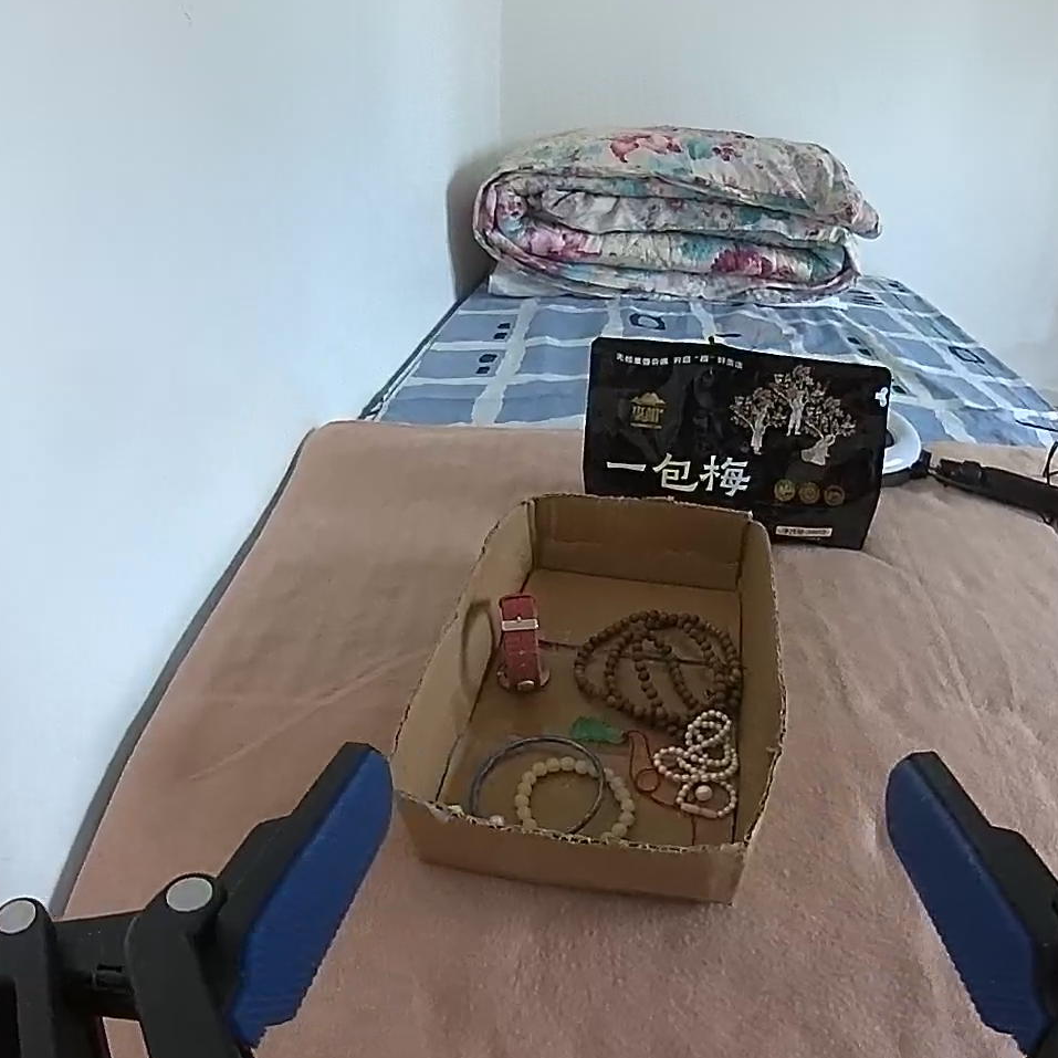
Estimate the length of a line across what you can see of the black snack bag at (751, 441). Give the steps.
Physical size ≈ 23.7 cm
Opposite edges: (584, 418), (884, 460)
Apparent size = √((884 - 584)² + (460 - 418)²) = 303 px
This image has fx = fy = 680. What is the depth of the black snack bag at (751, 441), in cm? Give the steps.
Depth = focal length · physical size / apparent size = 680 · 23.7 / 303 = 53.2 cm
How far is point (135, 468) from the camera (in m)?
0.365
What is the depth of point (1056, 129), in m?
1.301
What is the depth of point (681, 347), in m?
0.496
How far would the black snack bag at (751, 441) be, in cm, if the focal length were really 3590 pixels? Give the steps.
Depth = focal length · physical size / apparent size = 3590 · 23.7 / 303 = 280.8 cm
